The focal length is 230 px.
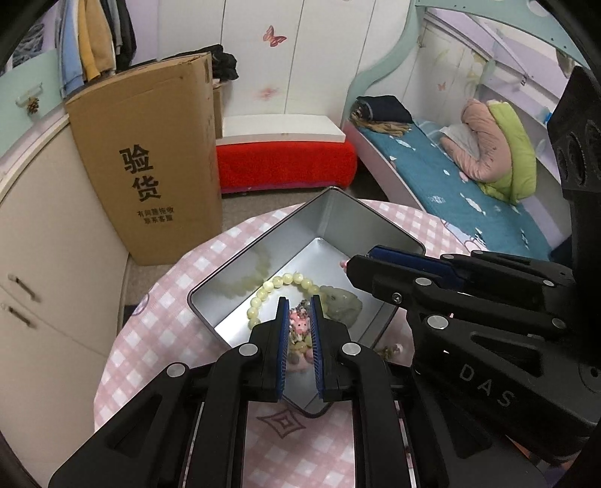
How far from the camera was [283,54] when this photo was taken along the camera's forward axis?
0.934m

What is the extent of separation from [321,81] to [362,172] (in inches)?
27.39

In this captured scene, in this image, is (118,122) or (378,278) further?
(118,122)

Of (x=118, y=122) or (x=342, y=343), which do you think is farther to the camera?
(x=118, y=122)

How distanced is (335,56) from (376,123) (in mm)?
485

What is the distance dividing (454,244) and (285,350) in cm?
29.1

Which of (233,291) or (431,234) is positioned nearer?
(233,291)

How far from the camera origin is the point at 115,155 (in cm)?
51.5

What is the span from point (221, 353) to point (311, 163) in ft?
3.784

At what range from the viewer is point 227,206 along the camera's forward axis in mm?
1229

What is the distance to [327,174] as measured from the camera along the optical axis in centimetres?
125.4

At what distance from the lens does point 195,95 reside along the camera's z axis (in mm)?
478

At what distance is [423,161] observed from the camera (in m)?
1.031

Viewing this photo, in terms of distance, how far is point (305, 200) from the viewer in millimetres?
1325

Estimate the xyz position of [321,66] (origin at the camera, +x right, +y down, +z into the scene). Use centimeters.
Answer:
(14.3, -106.1, 102.5)

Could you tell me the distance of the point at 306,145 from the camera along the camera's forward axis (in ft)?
3.551

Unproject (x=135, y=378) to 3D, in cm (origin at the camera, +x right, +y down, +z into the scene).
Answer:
(-13.1, 10.4, 13.2)

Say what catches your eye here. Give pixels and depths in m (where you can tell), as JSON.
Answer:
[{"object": "greenish pendant", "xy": [344, 305], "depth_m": 0.187}, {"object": "pink charm", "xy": [299, 323], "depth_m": 0.175}, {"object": "bed", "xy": [468, 184], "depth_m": 1.010}, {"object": "pale yellow bead bracelet", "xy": [269, 286]}]
